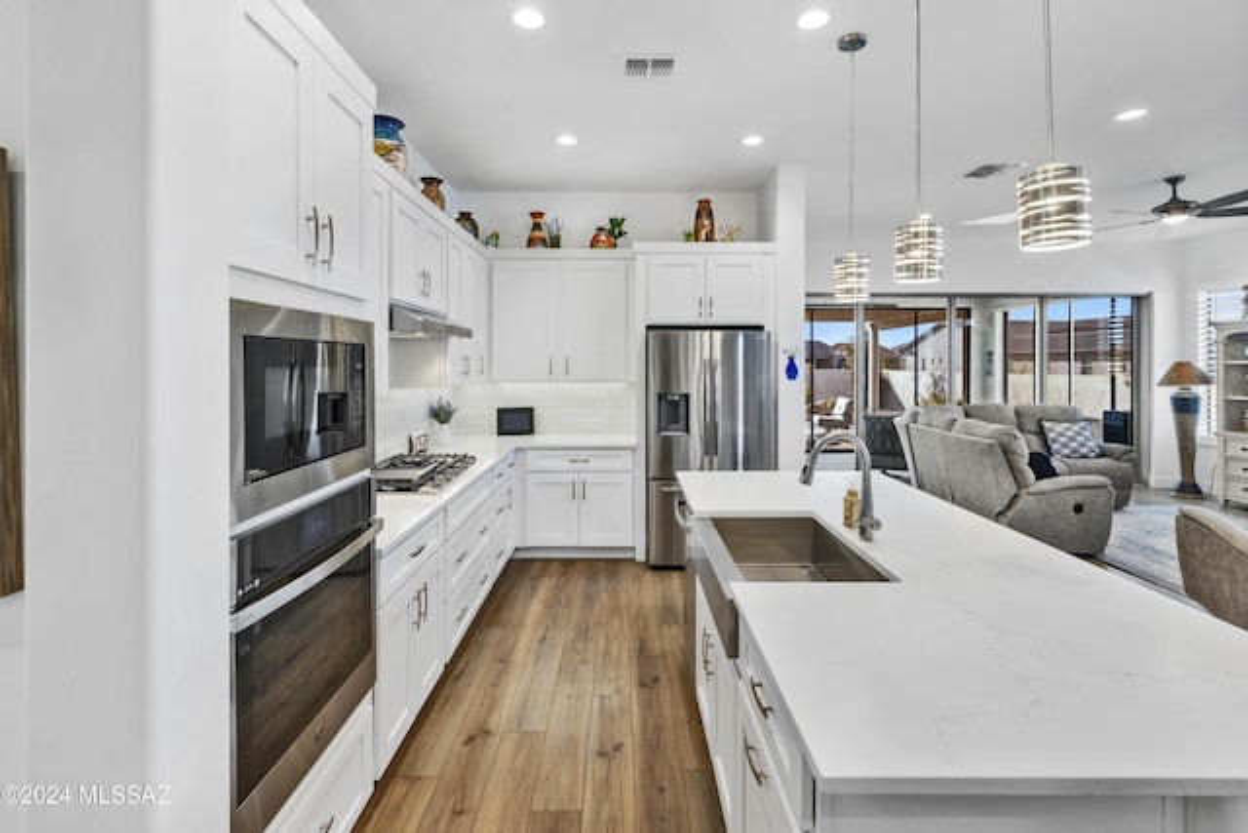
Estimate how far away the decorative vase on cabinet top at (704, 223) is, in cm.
470.3
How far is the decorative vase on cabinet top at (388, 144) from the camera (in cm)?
297.5
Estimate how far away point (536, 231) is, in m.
4.906
